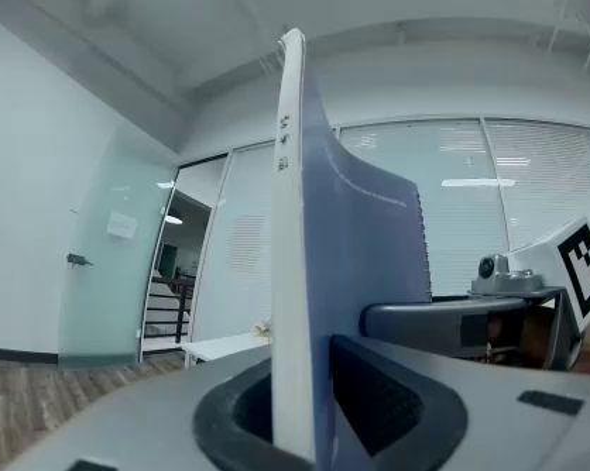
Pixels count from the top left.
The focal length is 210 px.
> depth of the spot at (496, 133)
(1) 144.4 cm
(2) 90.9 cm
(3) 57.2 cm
2
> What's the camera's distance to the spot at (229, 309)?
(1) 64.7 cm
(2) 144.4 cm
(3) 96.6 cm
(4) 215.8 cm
2
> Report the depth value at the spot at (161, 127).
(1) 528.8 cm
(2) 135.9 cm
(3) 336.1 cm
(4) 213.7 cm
4
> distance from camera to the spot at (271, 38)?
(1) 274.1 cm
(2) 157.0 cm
2
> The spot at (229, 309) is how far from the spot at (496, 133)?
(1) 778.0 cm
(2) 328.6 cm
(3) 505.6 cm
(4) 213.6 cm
4
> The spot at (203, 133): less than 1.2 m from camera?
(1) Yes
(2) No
2
